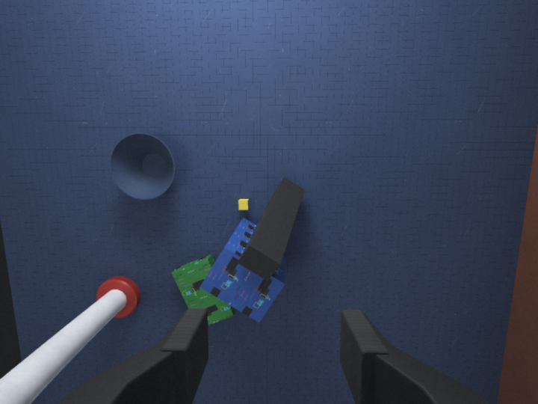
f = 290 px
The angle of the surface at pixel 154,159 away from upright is 90°.
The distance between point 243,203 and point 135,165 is 0.232 metres.
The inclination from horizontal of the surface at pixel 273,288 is 0°.
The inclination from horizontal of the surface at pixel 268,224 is 68°.
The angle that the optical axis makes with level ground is 80°.
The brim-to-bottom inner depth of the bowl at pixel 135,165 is 0.053 metres.
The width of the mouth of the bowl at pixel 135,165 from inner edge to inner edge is 0.121 metres.
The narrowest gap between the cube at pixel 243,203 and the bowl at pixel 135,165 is 0.131 metres.
